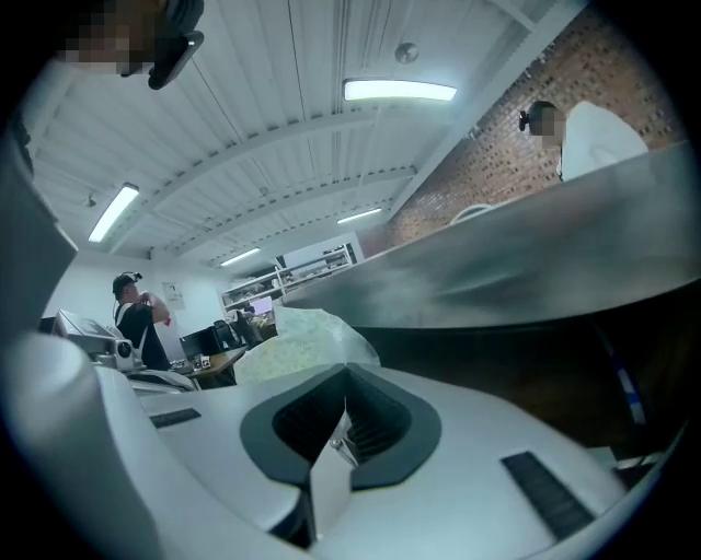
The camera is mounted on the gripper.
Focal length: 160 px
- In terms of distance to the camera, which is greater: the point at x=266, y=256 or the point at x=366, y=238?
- The point at x=366, y=238
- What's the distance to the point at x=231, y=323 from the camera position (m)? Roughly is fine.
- 2.7 m
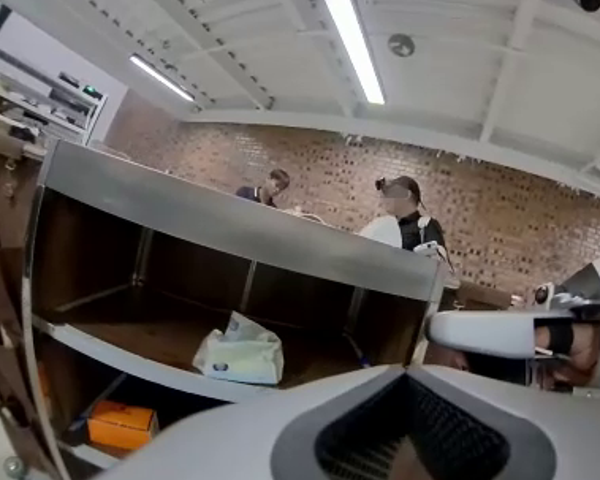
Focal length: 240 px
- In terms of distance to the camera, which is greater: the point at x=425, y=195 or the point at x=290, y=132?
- The point at x=290, y=132
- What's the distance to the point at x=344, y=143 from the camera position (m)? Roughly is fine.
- 2.8 m
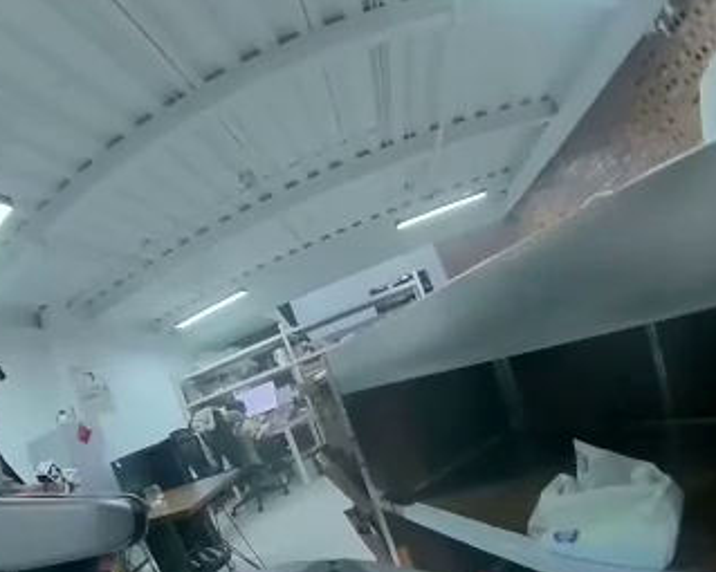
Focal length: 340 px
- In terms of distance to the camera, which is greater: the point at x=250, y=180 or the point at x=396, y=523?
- The point at x=250, y=180
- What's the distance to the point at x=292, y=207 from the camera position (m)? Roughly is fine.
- 3.3 m
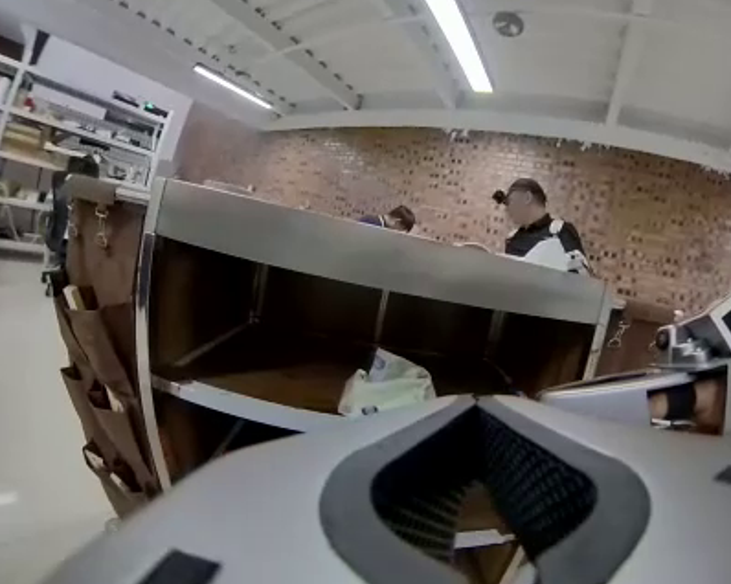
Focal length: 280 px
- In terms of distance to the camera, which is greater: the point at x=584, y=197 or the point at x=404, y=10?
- The point at x=584, y=197
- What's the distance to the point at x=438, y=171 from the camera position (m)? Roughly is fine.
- 2.6 m
